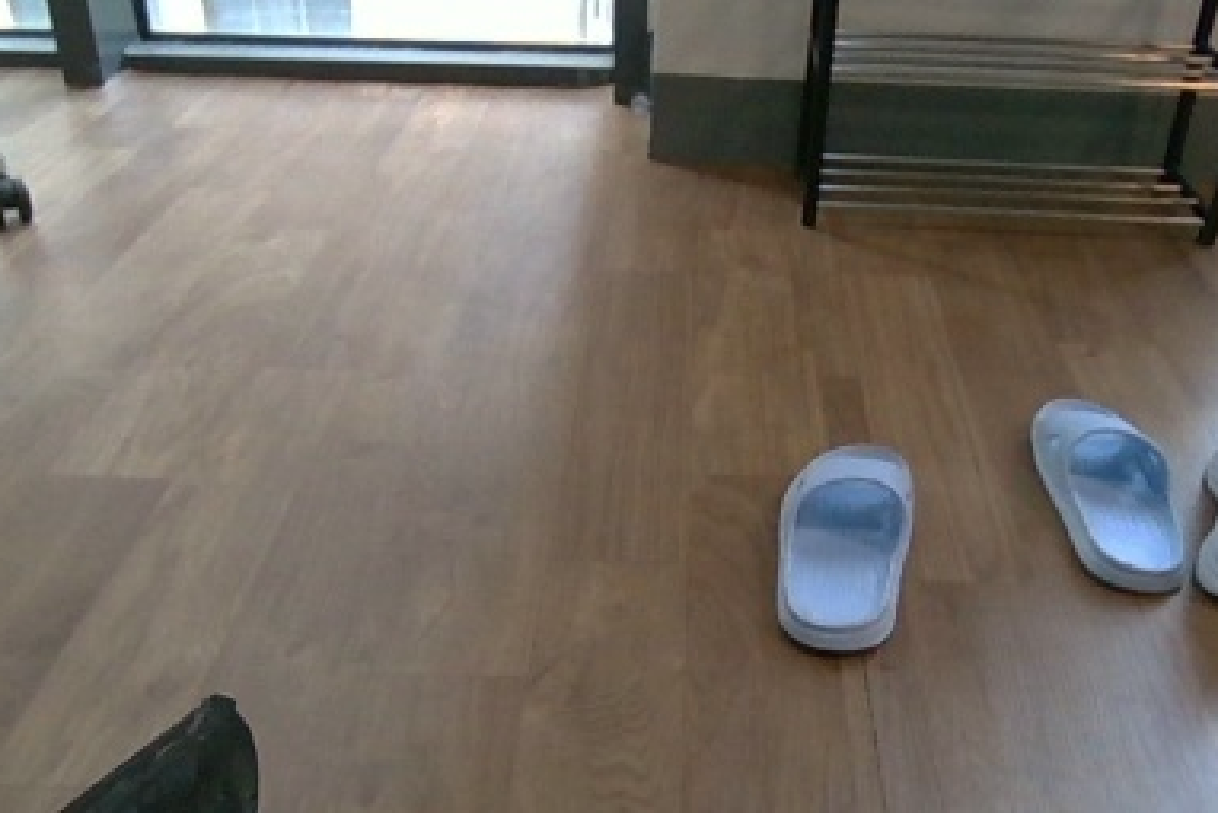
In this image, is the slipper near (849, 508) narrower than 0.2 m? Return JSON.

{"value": true}

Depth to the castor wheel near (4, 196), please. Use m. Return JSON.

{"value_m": 1.52}

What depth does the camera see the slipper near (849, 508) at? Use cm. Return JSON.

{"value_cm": 96}

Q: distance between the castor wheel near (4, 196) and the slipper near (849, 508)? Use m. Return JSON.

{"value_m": 1.14}

